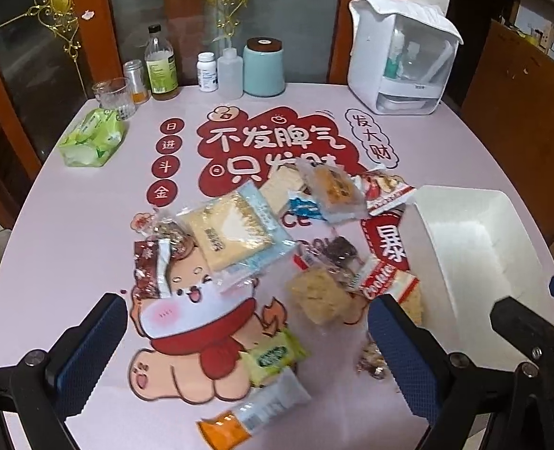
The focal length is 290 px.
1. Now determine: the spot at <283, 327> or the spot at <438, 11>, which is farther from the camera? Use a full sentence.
Comparing the spot at <438, 11> and the spot at <283, 327>, the more distant object is the spot at <438, 11>.
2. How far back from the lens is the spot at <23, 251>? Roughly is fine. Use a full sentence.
The spot at <23, 251> sits 373 millimeters from the camera.
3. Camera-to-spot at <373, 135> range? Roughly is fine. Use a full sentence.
The distance from the camera to the spot at <373, 135> comes out to 645 millimeters.
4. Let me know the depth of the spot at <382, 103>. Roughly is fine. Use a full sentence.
Along the camera's viewing axis, the spot at <382, 103> is 675 millimeters out.
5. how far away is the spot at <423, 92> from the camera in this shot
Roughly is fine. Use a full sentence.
The spot at <423, 92> sits 649 millimeters from the camera.
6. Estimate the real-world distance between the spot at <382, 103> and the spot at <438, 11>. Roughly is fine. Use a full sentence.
The distance of the spot at <382, 103> from the spot at <438, 11> is about 328 millimeters.
